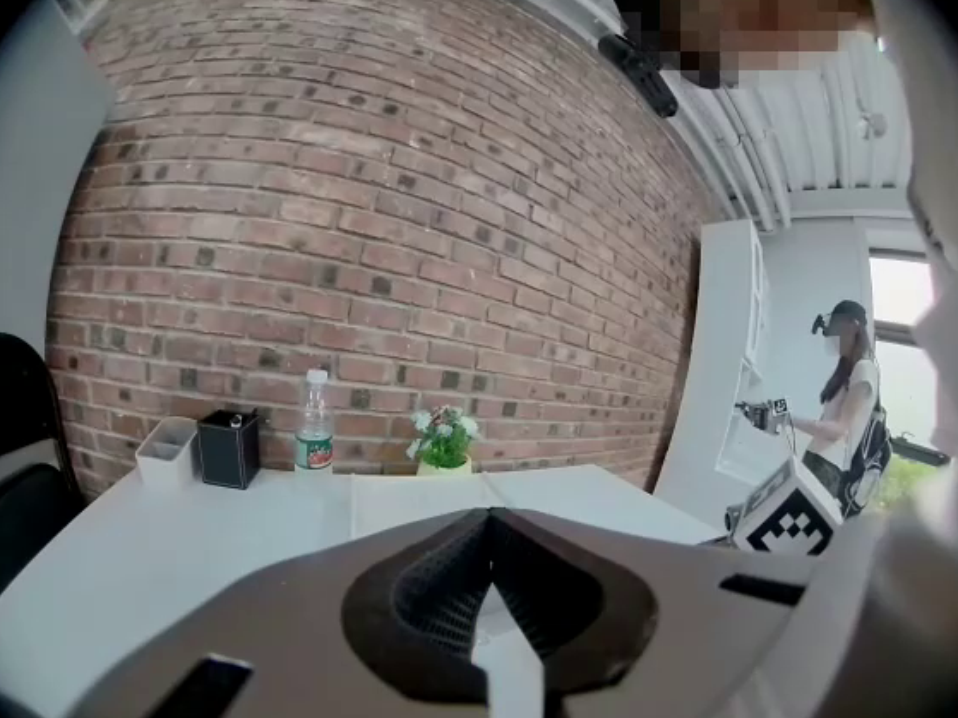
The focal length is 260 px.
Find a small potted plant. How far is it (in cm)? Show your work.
Location: (446, 430)
Opposite edges: (413, 440), (472, 440)
Size in the image = 472 - 413 = 59 px
Actual size ≈ 11.0 cm
Distance = focal length · actual size / size in the image = 260 · 11.0 / 59 = 48.5 cm
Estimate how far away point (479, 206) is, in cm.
54.5
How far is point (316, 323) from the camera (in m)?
0.443
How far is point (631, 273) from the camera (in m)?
0.818
